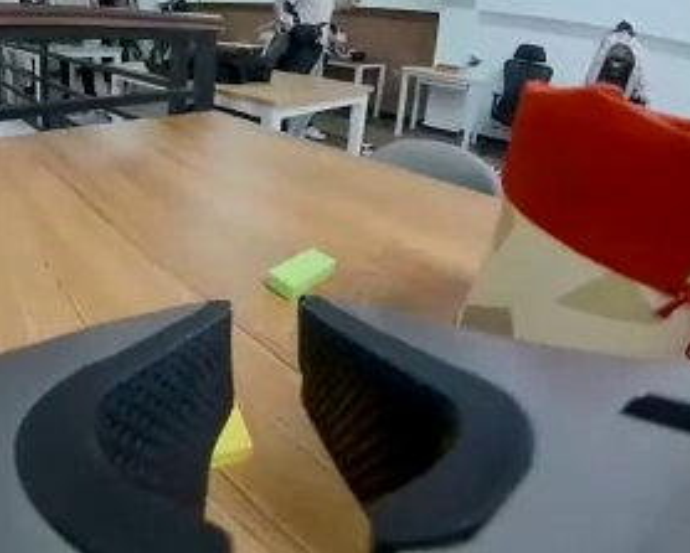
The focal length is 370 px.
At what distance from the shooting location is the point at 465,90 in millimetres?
3574

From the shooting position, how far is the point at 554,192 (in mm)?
191

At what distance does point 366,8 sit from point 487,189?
13.435 ft

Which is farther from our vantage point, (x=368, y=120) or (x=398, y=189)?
(x=368, y=120)

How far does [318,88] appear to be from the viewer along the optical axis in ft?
4.895

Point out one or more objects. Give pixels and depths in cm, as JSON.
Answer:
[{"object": "yellow block", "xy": [232, 440], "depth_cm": 19.7}, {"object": "green block", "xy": [304, 276], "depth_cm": 32.8}]

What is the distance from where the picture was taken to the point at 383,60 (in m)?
3.844

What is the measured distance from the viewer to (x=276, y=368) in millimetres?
263

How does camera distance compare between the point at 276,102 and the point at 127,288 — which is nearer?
the point at 127,288

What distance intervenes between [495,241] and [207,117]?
724 mm

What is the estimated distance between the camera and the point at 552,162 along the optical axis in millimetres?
190

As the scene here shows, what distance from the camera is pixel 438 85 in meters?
3.546

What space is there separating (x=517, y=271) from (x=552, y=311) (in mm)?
31

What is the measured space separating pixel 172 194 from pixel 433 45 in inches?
162.36

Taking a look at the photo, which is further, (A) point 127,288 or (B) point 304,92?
(B) point 304,92

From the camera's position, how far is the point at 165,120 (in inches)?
26.90

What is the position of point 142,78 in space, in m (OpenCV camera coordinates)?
(-0.715, -0.663, 1.058)

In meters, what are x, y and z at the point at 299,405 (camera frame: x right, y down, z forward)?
(-0.026, 0.081, 0.244)
